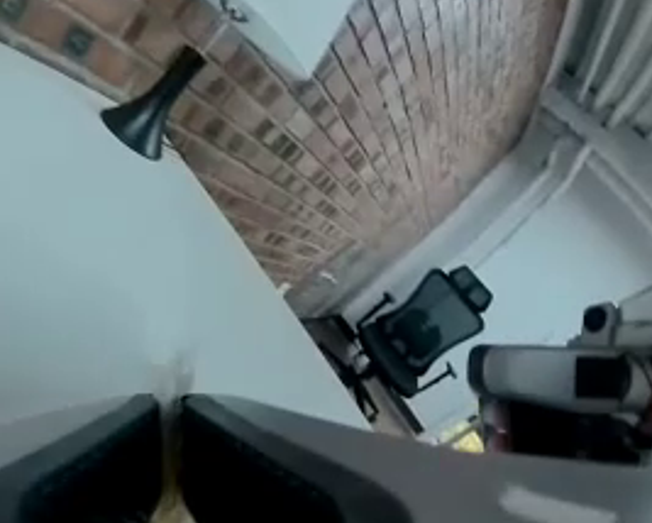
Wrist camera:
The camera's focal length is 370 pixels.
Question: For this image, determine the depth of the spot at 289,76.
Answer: 68.0 cm.

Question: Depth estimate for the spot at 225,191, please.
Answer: 83.4 cm.

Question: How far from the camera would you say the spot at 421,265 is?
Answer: 335.4 cm.

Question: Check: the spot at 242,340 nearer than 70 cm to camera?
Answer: Yes.

